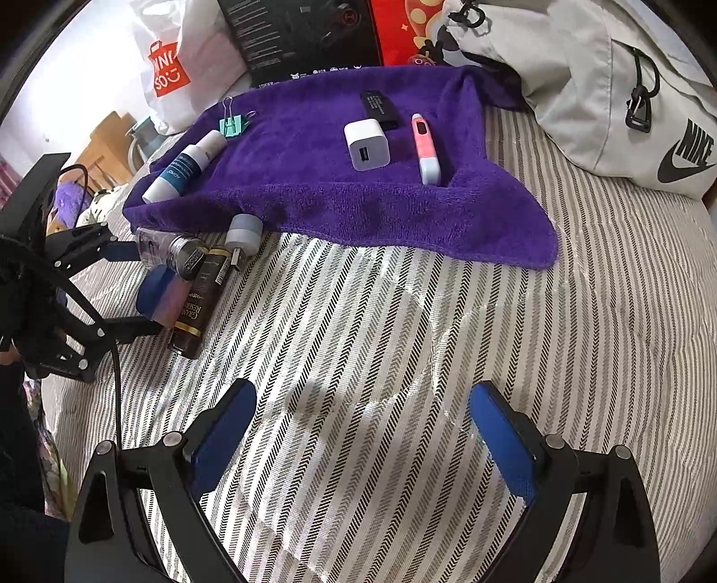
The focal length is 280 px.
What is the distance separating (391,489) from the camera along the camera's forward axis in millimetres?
100

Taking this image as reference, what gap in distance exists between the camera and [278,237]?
6.74 inches

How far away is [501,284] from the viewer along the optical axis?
12.9 cm

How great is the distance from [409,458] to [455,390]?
3.6 centimetres

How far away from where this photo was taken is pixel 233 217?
16.0 cm

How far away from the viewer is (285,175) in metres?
0.194

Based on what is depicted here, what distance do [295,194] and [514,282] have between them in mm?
124

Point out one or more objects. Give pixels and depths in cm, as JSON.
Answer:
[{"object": "striped bed", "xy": [448, 358], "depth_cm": 12.0}]

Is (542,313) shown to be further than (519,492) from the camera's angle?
Yes

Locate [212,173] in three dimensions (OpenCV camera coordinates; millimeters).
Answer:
(-155, -135, 227)

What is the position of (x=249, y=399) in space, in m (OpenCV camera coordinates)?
(-0.048, 0.039, 0.104)

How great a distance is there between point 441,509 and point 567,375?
0.280 ft

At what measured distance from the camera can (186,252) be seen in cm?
15.5

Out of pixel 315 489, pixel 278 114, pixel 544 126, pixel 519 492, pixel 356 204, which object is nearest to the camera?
pixel 519 492

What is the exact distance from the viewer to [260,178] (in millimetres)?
201

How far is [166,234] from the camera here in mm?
157

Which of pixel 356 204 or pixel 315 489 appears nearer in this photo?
pixel 315 489

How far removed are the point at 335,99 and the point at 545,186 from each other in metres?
0.230
